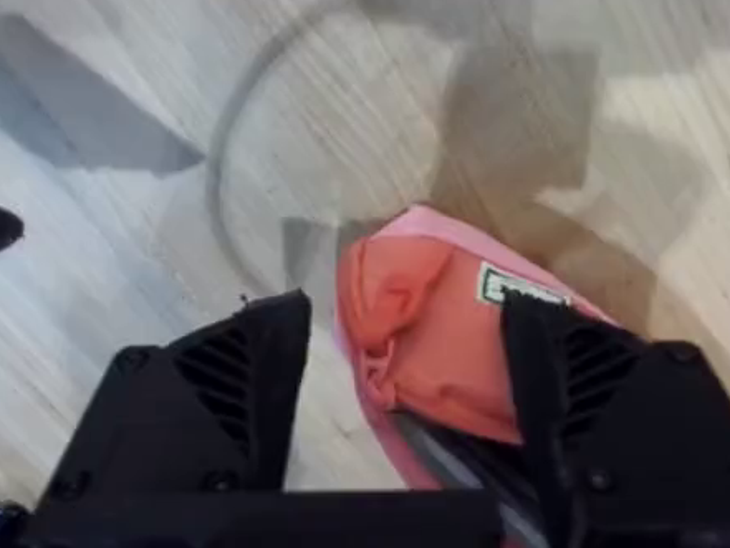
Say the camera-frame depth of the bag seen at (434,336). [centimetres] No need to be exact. roughly 19 centimeters
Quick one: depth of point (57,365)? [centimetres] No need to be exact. roughly 32 centimeters
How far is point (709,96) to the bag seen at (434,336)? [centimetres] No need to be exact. roughly 14 centimeters
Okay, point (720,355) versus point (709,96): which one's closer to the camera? point (709,96)
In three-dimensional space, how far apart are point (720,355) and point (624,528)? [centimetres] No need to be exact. roughly 20 centimeters
